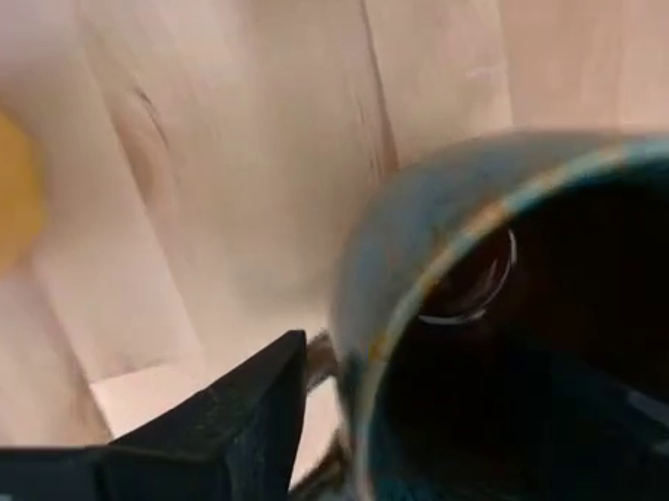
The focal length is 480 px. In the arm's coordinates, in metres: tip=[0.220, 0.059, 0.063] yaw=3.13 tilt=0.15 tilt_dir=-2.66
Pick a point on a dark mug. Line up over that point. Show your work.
Dark mug: at (585, 322)
Going straight down, the gripper lands at: (362, 257)
Error right in the picture ≈ 0.071 m
Error up in the picture ≈ -0.015 m
Picture right, in the arm's axes = (cos(yaw), sin(yaw)) = (cos(3.13), sin(3.13)) = (-1.000, 0.012)
Picture up, in the arm's axes = (-sin(yaw), cos(yaw)) = (-0.012, -1.000)
Move = error right × picture right + error up × picture up = 0.071 × (-1.000, 0.012) + (-0.015) × (-0.012, -1.000) = (-0.071, 0.016) m
Goal = tip + move = (0.220, 0.059) + (-0.071, 0.016) = (0.149, 0.075) m
Distance to move = √((-0.071)² + 0.016²) = 0.073 m
Lined up before moving (within 0.02 m)? 0.073 ≥ 0.02, so no
